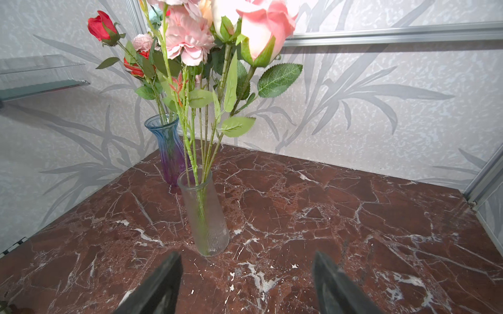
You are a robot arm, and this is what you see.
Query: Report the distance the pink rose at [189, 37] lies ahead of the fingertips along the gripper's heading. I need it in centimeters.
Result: Something like 22.0 cm.
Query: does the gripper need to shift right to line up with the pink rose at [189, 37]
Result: no
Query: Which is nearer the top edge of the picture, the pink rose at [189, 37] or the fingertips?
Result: The pink rose at [189, 37] is closer to the top edge than the fingertips.
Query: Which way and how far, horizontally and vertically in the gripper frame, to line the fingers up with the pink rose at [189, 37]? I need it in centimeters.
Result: The gripper should go 7.1 cm left and 11.6 cm up.
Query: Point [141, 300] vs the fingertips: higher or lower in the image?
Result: In the image, point [141, 300] appears lower than the fingertips.
